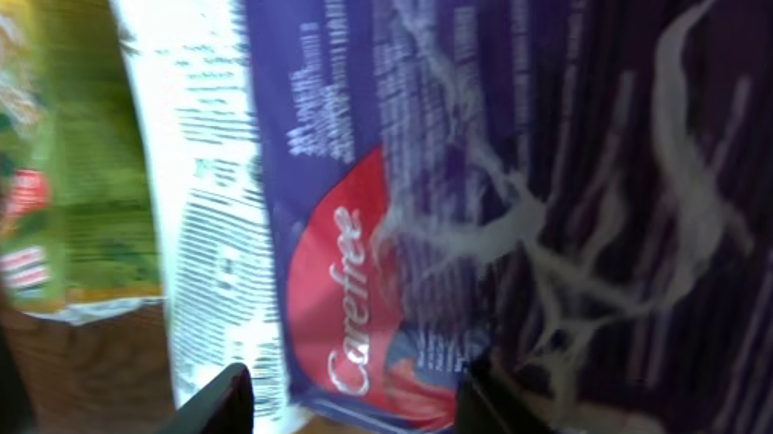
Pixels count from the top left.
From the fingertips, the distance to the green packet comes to 103 mm.
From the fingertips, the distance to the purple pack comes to 63 mm.
